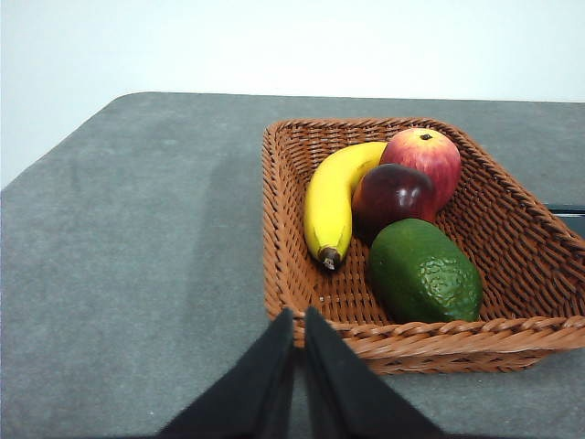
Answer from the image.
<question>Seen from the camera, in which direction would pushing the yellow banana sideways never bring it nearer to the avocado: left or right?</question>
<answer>left</answer>
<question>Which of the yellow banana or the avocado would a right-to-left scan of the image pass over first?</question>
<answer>the avocado</answer>
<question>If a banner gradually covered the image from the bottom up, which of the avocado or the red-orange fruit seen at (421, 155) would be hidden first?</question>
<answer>the avocado</answer>
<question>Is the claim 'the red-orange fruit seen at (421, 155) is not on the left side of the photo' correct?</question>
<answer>yes</answer>
